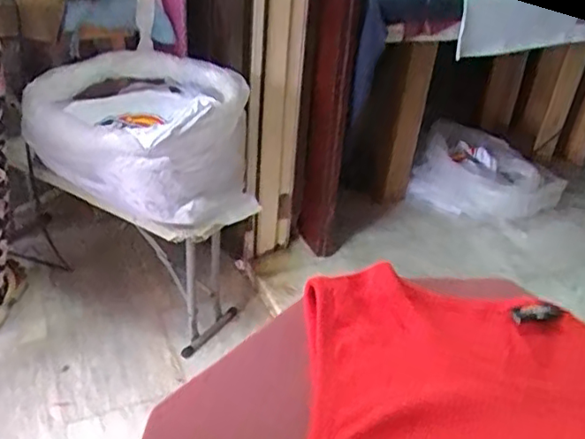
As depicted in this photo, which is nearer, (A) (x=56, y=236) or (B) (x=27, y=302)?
(B) (x=27, y=302)

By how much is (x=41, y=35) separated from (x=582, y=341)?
147.1 cm

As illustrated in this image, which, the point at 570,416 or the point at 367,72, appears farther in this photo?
the point at 367,72

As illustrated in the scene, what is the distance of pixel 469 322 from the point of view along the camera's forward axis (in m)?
0.541

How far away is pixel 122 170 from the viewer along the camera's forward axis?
134.7 cm

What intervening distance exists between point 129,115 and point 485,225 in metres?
1.166

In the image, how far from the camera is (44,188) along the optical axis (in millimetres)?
1927

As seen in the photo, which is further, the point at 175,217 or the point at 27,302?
the point at 27,302

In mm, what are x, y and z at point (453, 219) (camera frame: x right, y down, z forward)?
(575, 2, 2200)

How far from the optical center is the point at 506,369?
51.0cm

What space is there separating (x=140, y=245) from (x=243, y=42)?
2.670 feet

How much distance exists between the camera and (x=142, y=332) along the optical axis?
5.776 feet

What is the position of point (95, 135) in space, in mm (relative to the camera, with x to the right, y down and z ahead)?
(-431, -183, 1354)

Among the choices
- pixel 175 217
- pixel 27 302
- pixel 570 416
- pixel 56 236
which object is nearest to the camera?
pixel 570 416

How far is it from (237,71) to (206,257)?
477 mm

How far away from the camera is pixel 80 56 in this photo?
5.200 feet

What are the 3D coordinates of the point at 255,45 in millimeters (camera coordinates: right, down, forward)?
(-88, -416, 1481)

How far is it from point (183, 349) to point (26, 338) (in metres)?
0.410

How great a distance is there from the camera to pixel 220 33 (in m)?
1.584

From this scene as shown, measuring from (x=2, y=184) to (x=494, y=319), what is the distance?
128.4 cm

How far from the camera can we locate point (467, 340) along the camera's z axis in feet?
1.712

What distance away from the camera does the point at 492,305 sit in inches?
22.20

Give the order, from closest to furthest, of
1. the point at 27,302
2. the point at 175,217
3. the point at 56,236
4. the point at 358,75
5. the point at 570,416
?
the point at 570,416 → the point at 175,217 → the point at 358,75 → the point at 27,302 → the point at 56,236
